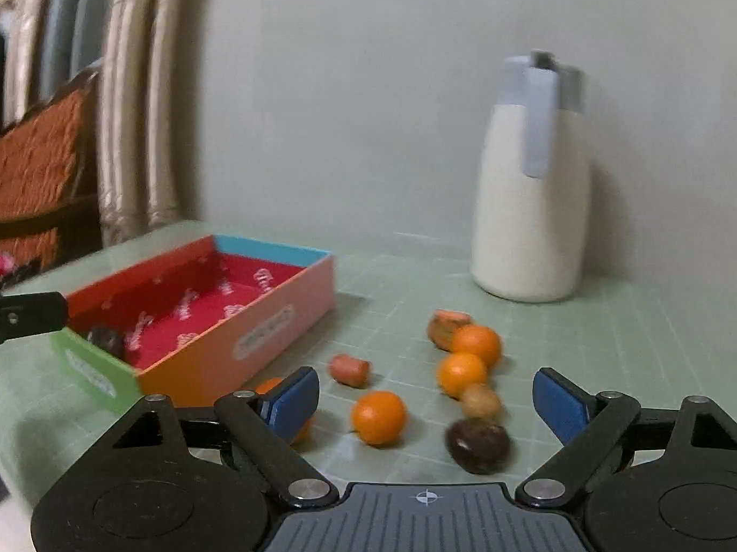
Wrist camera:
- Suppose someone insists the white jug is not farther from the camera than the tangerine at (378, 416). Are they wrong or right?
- wrong
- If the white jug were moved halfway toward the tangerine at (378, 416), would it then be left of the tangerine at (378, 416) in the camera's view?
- no
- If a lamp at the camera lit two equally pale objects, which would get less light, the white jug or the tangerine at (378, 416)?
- the white jug
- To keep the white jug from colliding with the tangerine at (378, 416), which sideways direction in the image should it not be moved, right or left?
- left
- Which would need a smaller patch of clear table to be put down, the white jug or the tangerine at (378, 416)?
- the tangerine
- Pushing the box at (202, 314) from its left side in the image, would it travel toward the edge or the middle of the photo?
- the middle
